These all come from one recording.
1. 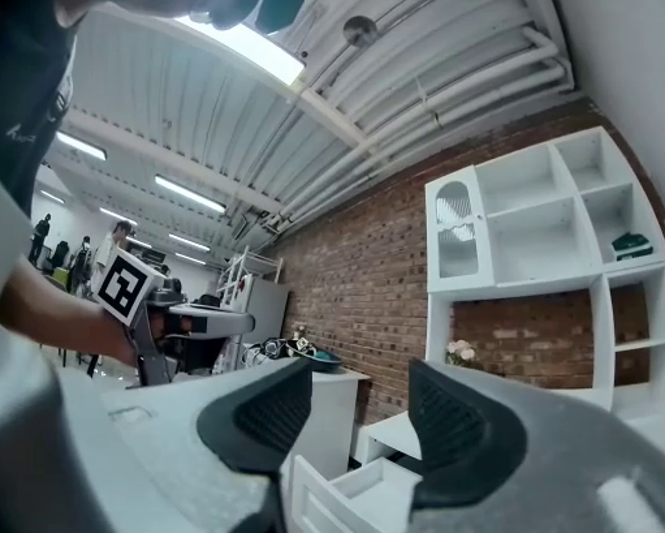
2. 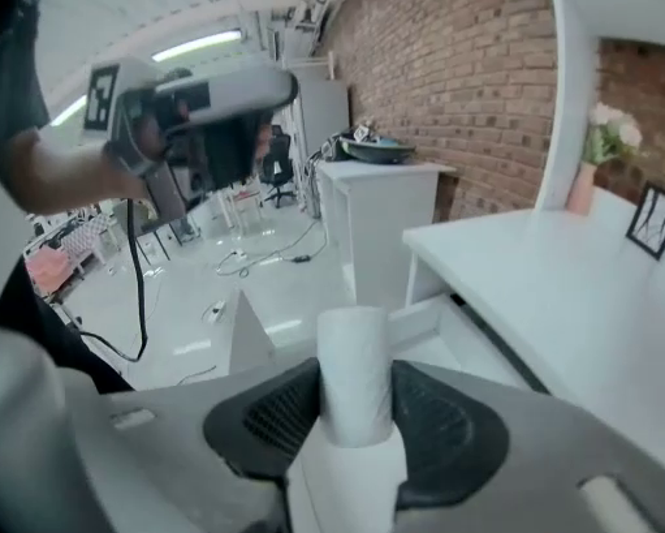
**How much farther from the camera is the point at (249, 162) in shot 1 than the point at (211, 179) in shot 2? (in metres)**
2.42

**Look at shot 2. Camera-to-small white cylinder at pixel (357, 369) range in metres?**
0.09

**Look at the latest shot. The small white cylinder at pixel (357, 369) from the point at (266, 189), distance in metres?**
3.22

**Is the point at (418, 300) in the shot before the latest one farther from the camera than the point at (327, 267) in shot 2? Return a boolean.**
False

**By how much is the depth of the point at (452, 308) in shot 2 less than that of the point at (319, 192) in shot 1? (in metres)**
2.21

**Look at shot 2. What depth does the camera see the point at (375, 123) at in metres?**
1.52

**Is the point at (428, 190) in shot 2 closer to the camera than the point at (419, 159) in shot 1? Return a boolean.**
True

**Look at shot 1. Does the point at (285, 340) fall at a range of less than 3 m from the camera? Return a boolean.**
True

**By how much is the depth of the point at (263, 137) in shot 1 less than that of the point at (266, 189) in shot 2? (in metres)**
0.75

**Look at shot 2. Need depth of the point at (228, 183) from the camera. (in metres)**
0.18

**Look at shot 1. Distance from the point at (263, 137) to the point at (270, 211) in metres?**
1.53

